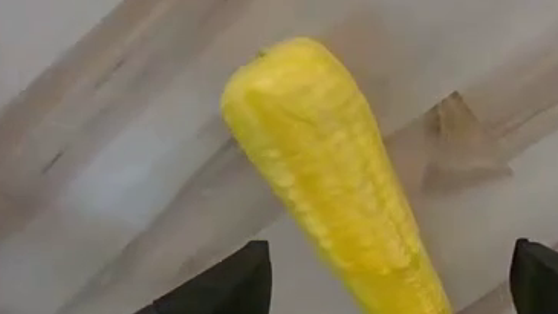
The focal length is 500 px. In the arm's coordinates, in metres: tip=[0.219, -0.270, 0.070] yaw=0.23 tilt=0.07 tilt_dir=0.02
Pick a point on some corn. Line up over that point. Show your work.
Corn: pixel (337, 193)
Going straight down, the gripper lands at: (373, 192)
Offset right in the picture ≈ -0.010 m
Offset up in the picture ≈ 0.000 m
Picture right, in the arm's axes = (cos(yaw), sin(yaw)) = (cos(0.23), sin(0.23)) = (0.974, 0.228)
Picture up, in the arm's axes = (-sin(yaw), cos(yaw)) = (-0.228, 0.974)
Move = offset right * picture right + offset up * picture up = -0.010 * (0.974, 0.228) + 0.000 * (-0.228, 0.974) = (-0.010, -0.002) m
Target = tip + move = (0.219, -0.270) + (-0.010, -0.002) = (0.209, -0.272) m
Distance to move = sqrt((-0.010)^2 + (-0.002)^2) = 0.010 m
Already lined up (within 0.02 m)? 0.010 < 0.02, so yes
